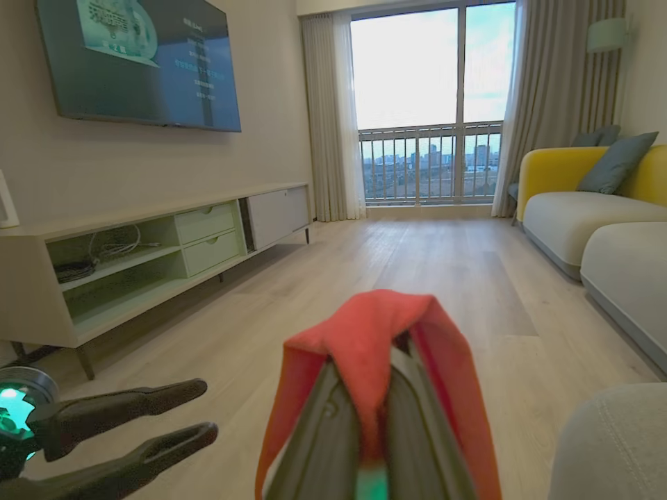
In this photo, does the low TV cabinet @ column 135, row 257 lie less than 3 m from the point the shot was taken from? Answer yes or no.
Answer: Yes
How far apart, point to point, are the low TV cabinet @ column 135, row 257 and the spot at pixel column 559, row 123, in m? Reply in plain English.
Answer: Measured point to point, the low TV cabinet @ column 135, row 257 and the spot at pixel column 559, row 123 are 3.74 m apart.
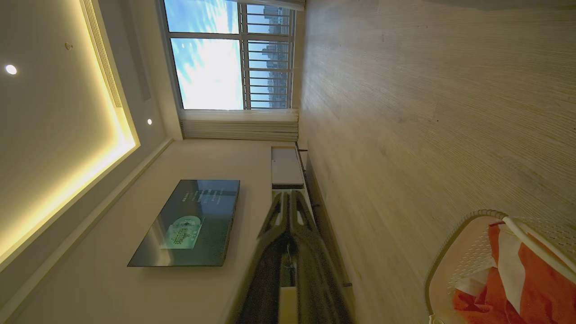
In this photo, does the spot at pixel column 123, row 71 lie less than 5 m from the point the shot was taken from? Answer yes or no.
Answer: Yes
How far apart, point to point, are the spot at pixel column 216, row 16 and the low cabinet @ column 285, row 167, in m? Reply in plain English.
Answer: Measured point to point, the spot at pixel column 216, row 16 and the low cabinet @ column 285, row 167 are 2.79 m apart.
